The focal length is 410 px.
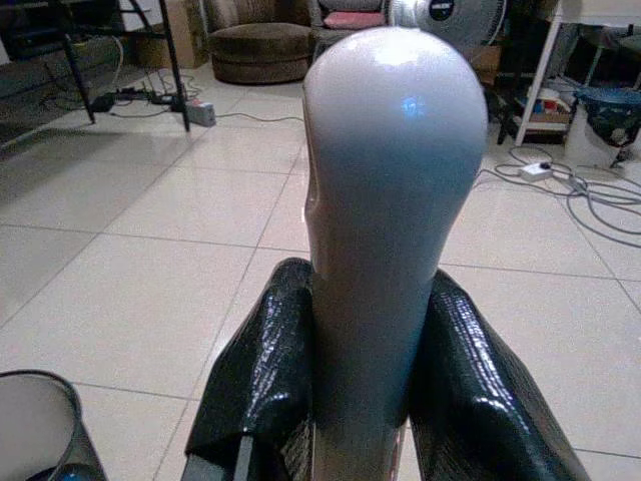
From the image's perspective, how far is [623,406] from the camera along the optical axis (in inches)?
30.97

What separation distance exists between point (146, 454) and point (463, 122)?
83.3 cm

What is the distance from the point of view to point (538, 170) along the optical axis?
1477 millimetres

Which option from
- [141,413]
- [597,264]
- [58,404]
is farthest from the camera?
[597,264]

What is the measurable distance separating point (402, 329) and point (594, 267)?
1.261 metres

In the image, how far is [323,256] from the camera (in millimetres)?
62

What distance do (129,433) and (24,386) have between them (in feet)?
0.844

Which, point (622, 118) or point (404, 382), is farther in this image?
point (622, 118)

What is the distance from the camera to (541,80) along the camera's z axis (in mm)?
1566

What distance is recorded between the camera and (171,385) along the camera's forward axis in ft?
2.681

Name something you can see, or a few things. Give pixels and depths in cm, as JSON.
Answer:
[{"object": "grey broom handle", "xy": [385, 201], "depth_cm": 5.7}]

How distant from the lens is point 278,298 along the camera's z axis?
68mm

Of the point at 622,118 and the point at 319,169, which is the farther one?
the point at 622,118

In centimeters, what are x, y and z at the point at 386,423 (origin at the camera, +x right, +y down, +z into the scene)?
(1.2, 3.5, 7.7)

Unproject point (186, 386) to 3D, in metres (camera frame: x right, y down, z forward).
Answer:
(-0.274, 0.293, 0.818)

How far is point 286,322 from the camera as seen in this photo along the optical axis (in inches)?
2.49

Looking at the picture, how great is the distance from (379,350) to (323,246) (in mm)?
20

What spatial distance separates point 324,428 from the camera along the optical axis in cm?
8.0
